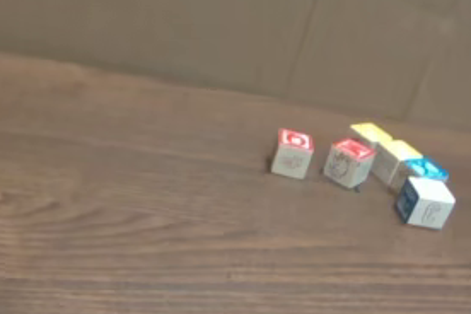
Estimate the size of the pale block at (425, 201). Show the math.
True size ~ 3.9 cm
Edges: (420, 226), (430, 179)
Size in pixels = sqrt((430 - 420)**2 + (226 - 179)**2) = 48 px
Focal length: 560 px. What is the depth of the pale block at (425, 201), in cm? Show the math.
Depth = focal length * true size / size in pixels = 560 * 3.9 / 48 = 45.5 cm
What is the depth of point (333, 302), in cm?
35.8
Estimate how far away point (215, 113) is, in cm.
56.8
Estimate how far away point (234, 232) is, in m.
0.403
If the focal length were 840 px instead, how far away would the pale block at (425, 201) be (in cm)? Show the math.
Depth = focal length * true size / size in pixels = 840 * 3.9 / 48 = 68.2 cm
